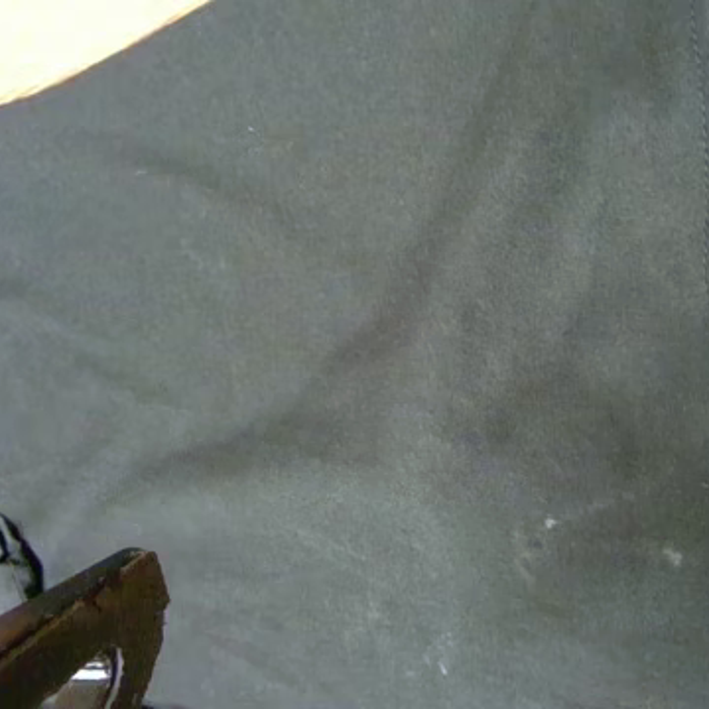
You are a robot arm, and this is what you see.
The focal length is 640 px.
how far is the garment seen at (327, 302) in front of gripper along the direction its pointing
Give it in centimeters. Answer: 12.7 cm
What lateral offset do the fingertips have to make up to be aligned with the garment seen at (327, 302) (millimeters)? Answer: 40 mm to the left
